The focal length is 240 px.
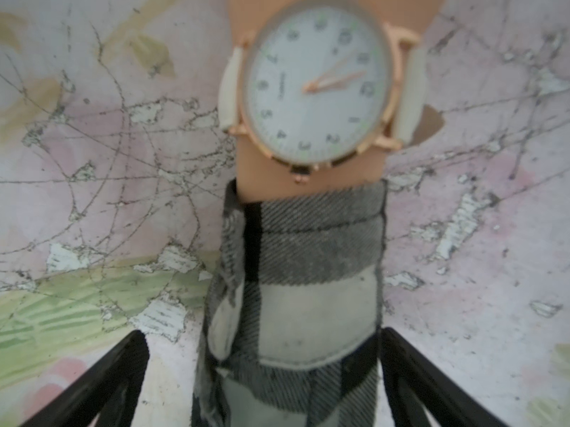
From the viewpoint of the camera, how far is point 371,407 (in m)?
0.08

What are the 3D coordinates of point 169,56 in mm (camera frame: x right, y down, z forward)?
(-46, -59, 90)

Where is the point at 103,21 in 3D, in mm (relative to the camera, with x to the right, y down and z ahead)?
(-71, -71, 85)

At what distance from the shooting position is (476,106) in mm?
106

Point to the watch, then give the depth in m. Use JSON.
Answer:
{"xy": [317, 85], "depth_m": 0.058}

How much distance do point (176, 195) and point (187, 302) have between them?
0.05 meters

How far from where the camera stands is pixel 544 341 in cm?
13.2

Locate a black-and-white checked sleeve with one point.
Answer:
(310, 281)

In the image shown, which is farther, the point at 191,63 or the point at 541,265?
the point at 541,265

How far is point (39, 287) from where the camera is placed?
103 mm

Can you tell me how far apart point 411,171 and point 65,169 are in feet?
0.49

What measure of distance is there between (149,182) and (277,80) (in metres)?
0.07

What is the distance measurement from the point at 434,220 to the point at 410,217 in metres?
0.01

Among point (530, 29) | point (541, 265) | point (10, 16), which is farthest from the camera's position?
point (541, 265)

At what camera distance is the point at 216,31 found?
9.1cm

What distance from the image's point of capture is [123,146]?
9.5 cm

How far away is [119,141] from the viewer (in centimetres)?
9.5

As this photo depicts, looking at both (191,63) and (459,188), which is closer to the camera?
(191,63)

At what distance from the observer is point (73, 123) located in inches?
3.59
